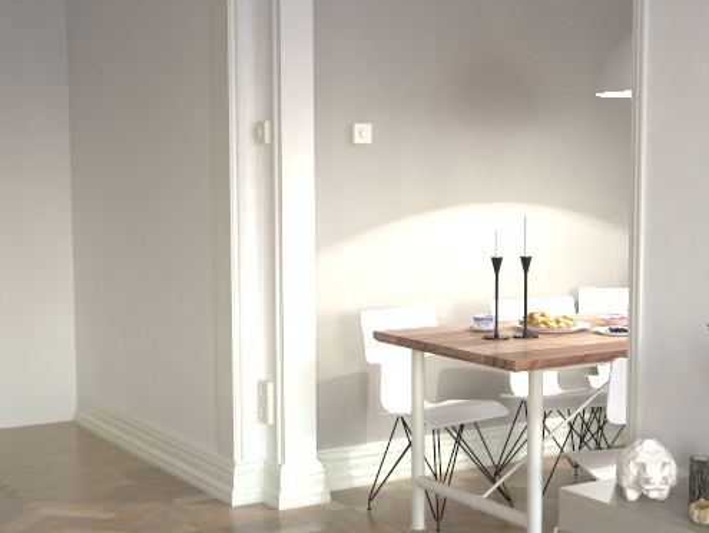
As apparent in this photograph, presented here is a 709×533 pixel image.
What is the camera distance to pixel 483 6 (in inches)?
220

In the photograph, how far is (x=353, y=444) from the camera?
17.7ft

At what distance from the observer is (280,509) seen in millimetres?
5006

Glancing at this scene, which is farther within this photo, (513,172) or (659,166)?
(513,172)

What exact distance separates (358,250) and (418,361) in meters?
0.82

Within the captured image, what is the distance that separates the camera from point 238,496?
5085mm

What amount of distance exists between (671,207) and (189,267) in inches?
107

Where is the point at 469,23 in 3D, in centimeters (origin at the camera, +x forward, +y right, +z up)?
(555, 50, 106)

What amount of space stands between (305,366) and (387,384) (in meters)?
0.33

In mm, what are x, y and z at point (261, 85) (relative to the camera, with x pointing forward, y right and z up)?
(5057, -368, 717)

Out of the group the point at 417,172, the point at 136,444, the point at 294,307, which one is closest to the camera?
the point at 294,307

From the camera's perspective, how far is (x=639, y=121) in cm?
322

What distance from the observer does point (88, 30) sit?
638 centimetres

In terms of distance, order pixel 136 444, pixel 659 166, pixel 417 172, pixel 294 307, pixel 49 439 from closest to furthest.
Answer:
pixel 659 166 → pixel 294 307 → pixel 417 172 → pixel 136 444 → pixel 49 439

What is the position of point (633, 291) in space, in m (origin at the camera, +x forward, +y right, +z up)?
(3.26, 0.72, -0.06)

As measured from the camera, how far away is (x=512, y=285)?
18.9 ft

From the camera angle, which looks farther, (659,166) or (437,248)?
(437,248)

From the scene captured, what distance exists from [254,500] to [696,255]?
2.57m

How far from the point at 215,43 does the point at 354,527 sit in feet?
6.47

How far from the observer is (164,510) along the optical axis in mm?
5017

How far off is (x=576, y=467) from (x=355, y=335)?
3.75 feet

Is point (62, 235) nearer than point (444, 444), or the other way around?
point (444, 444)

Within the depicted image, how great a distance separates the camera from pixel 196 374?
5.42 meters
